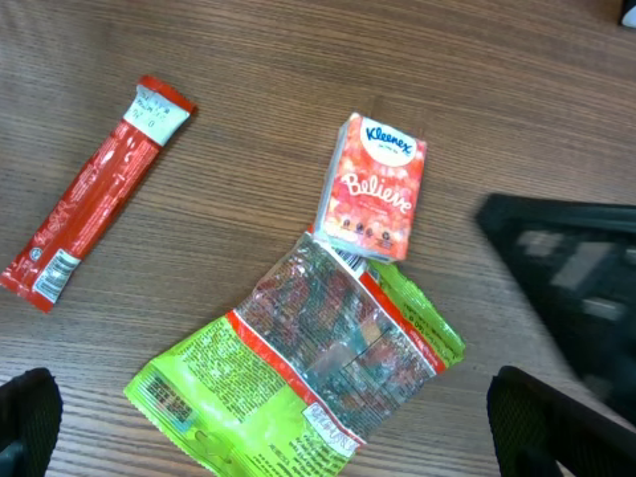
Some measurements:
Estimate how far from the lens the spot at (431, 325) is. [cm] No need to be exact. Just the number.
29
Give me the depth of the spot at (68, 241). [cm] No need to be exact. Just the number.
24
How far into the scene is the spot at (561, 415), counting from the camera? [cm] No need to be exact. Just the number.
8
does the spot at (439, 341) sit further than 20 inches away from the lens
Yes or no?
No.
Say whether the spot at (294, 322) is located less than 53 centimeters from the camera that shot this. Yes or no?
Yes.
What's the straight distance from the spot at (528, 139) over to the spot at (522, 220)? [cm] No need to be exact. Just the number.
15
